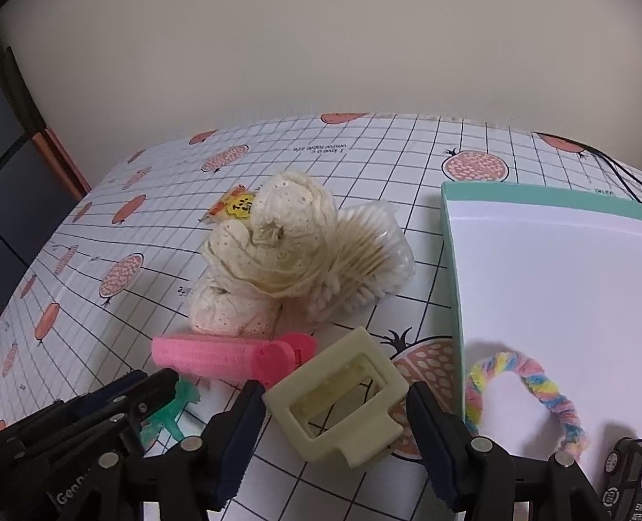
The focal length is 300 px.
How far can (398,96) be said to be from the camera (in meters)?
0.36

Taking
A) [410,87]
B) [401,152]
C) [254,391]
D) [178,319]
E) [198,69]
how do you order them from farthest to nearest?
[198,69]
[410,87]
[401,152]
[178,319]
[254,391]

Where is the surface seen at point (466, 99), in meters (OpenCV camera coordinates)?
(0.186, -0.222, 0.321)

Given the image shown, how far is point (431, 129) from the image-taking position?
309mm

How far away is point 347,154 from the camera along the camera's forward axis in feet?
1.00

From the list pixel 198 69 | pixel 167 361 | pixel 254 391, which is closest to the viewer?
pixel 254 391

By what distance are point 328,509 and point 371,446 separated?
0.05 m

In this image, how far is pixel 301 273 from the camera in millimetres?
150

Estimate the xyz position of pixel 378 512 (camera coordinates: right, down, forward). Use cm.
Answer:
(2.5, 11.1, 9.6)

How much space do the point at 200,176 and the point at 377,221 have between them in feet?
0.97

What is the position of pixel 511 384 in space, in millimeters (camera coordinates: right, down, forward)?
(95, 58, 117)

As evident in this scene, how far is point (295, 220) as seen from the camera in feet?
0.52

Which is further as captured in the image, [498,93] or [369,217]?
[498,93]

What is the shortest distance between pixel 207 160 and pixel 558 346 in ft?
1.51

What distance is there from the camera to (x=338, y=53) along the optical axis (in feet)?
1.19

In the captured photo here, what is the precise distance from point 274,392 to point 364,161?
0.24 m

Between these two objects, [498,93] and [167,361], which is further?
[498,93]

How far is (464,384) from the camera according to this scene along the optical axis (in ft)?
0.33

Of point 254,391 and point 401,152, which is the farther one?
point 401,152

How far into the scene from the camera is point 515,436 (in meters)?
0.10

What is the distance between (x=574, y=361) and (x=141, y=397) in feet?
0.74

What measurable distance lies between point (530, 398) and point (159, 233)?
0.36 meters

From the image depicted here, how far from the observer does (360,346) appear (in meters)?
0.11
